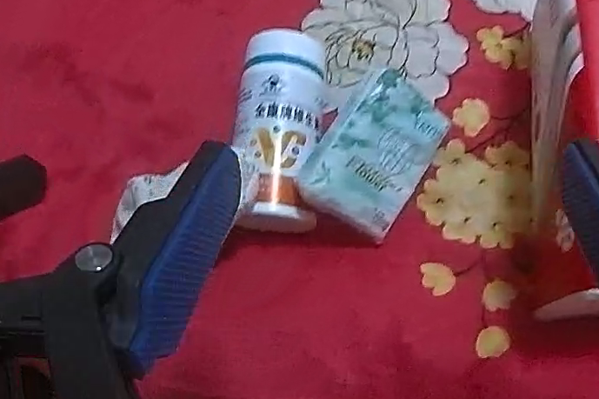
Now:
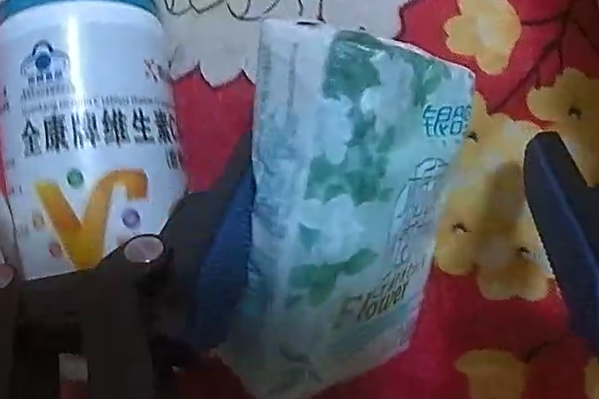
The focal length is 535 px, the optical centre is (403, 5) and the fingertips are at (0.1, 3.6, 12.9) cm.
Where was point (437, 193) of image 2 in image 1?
[412, 154]
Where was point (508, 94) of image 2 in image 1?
[476, 146]
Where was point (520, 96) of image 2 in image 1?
[482, 148]
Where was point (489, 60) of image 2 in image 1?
[470, 129]
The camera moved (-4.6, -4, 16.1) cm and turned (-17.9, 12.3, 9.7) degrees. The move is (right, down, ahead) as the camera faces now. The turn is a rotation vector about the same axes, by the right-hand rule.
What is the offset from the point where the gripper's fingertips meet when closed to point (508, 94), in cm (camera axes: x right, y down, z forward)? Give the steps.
In image 1: (476, 146)
Lens distortion: small
Corrected for the turn = (476, 146) rotated by (17.9, -12.3, -9.7) degrees = (368, -29)
Disparity in x = 368 - 508 = -140 px
Pixels from centre = 368 - 403 = -35 px
Depth = (focal length * move right - pixels from centre * move ahead) / disparity = (535 * (-4.6) - (-35) * 16.1) / (-140) = (-2461 - (-563.5)) / (-140) = -1897.5 / (-140) = 13.6 cm
Right of the camera = (x - centre x) * depth / focal length = (508 - 403) * 13.6 / 535 = 2.7 cm
Down from the camera = (y - centre y) * depth / focal length = (94 - 5) * 13.6 / 535 = 2.3 cm
Offset = (right, down, depth) - fingertips = (2.7, 2.3, 13.6) - (0.1, 3.6, 12.9) = (2.6, -1.3, 0.7) cm
Between the fingers? maybe
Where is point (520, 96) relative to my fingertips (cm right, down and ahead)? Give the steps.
In image 1: (482, 148)
Lens distortion: small
Corrected for the turn = (482, 148) rotated by (17.9, -12.3, -9.7) degrees = (374, -28)
Disparity in x = 374 - 520 = -146 px
Pixels from centre = 374 - 403 = -29 px
Depth = (focal length * move right - pixels from centre * move ahead) / disparity = (535 * (-4.6) - (-29) * 16.1) / (-146) = (-2461 - (-466.9)) / (-146) = -1994.1 / (-146) = 13.7 cm
Right of the camera ~ 3.1 cm
Down from the camera ~ 2.4 cm
Offset = (right, down, depth) - fingertips = (3.1, 2.4, 13.7) - (0.1, 3.6, 12.9) = (3.0, -1.2, 0.8) cm
Between the fingers? maybe
